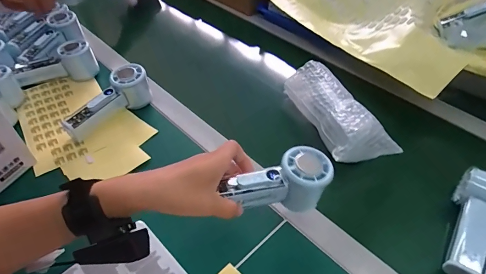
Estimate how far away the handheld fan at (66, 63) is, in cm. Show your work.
Edges: (20, 85), (93, 53)
Physical size ≈ 14.8 cm
Size in pixels = sqrt((93 - 20)^2 + (85 - 53)^2) = 80 px
Focal length ≈ 330 px
Distance from the camera = focal length * physical size / size in pixels = 330 * 14.8 / 80 = 61.0 cm
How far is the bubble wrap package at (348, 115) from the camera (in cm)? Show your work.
Edges: (298, 67), (373, 158)
Physical size ≈ 18.9 cm
Size in pixels = sqrt((373 - 298)^2 + (158 - 67)^2) = 118 px
Distance from the camera = focal length * physical size / size in pixels = 330 * 18.9 / 118 = 52.9 cm
